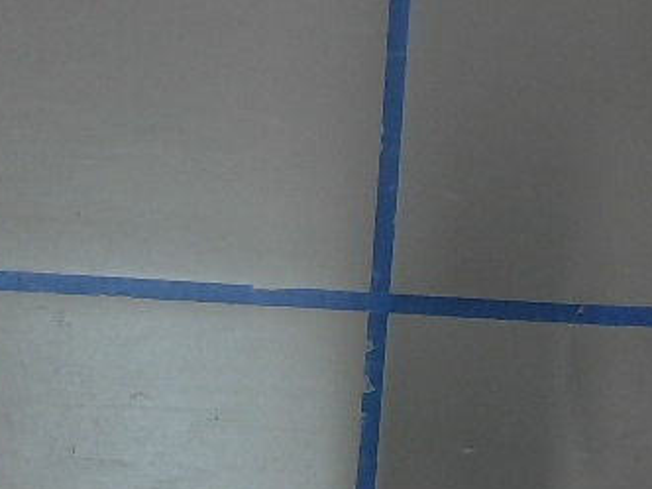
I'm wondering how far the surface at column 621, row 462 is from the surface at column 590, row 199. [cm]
13.7 cm

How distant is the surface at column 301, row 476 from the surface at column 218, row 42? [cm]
22.3 cm

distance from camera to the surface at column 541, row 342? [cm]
46.3 cm

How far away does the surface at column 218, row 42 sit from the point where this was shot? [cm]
45.8 cm

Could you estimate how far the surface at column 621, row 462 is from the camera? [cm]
46.6 cm

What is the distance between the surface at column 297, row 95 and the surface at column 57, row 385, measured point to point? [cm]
19.3 cm

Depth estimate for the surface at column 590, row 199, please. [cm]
45.9 cm

